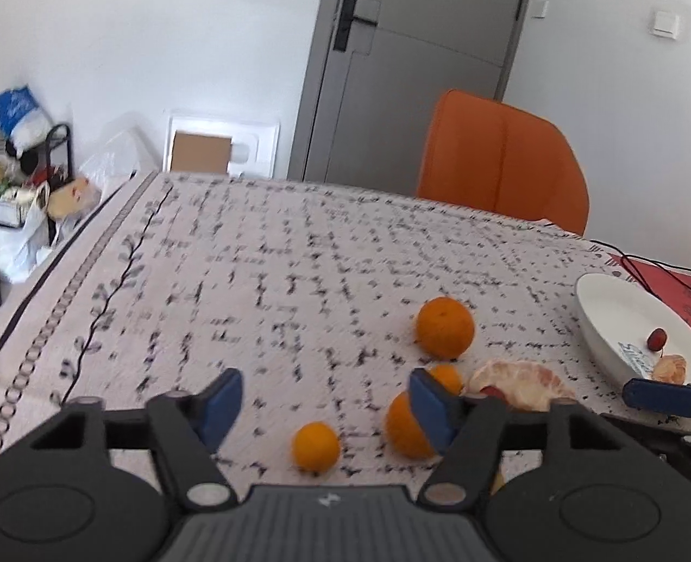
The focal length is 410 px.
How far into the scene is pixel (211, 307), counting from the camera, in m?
approx. 0.26 m
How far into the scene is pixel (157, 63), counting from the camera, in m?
approx. 1.33 m
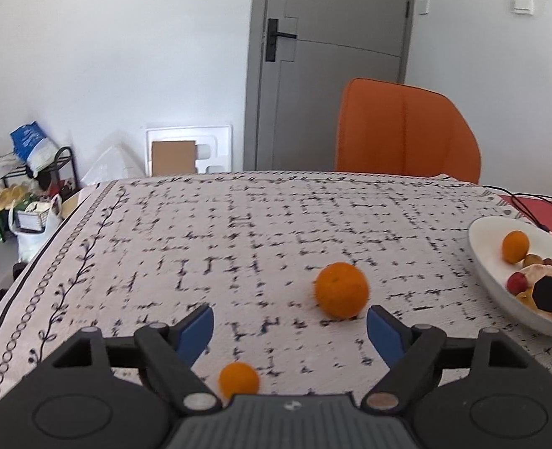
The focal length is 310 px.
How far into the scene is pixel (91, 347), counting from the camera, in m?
approx. 0.08 m
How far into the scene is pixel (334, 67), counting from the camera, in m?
approx. 1.50 m
